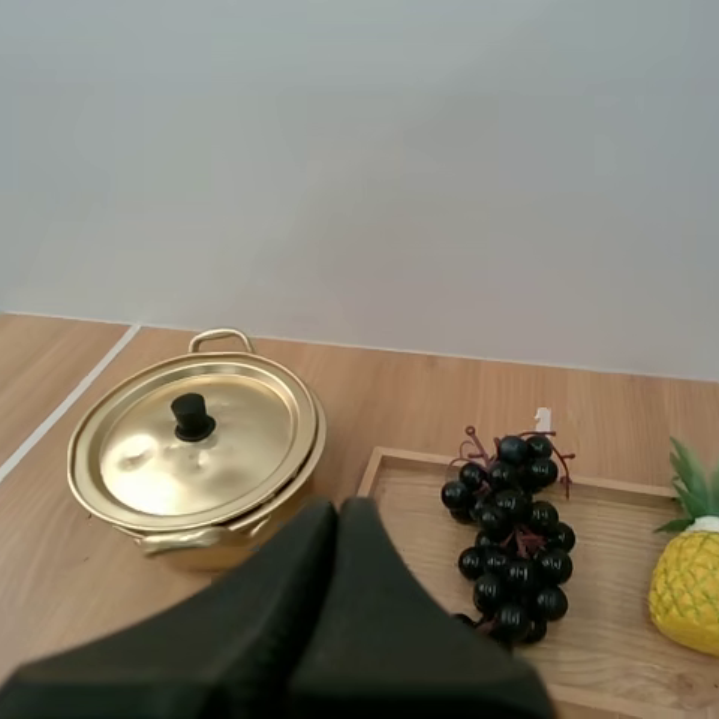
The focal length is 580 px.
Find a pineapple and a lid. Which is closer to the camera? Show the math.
Pineapple: at (707, 590), depth ≈ 31.0 cm
Lid: at (204, 433), depth ≈ 39.9 cm
Compare the depths: 31.0 < 39.9
Closer to the camera: pineapple
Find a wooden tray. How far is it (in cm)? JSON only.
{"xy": [604, 662], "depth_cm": 33.7}
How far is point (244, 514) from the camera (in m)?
0.362
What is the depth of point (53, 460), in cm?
49.6
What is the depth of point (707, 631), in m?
0.306
